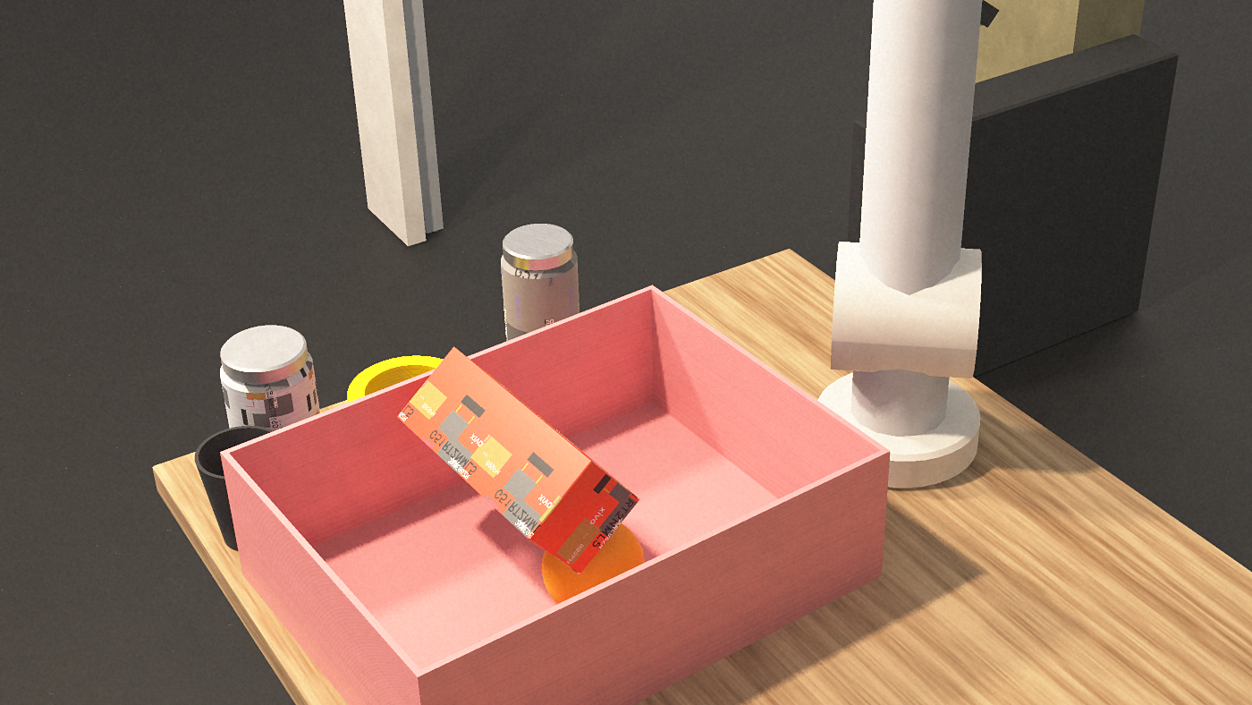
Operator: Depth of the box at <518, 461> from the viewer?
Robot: 1.3 meters
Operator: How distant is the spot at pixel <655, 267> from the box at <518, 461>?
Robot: 1.8 meters
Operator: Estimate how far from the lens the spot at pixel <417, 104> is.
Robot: 3.0 meters
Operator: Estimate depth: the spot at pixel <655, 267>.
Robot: 3.1 meters
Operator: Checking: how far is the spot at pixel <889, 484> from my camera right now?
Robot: 1.5 meters
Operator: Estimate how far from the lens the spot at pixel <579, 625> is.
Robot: 1.2 meters
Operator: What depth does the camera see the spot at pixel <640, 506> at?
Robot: 1.4 meters
